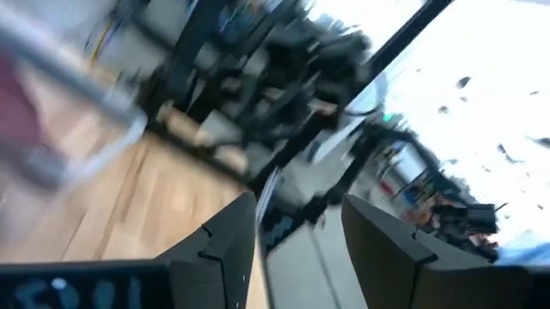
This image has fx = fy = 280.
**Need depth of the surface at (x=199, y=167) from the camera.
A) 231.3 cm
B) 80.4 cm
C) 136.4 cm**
B

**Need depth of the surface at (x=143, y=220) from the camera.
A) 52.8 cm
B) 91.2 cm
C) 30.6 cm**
A

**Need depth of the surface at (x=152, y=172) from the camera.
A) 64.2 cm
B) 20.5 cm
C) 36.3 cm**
A

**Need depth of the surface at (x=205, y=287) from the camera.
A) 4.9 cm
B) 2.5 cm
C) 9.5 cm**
A

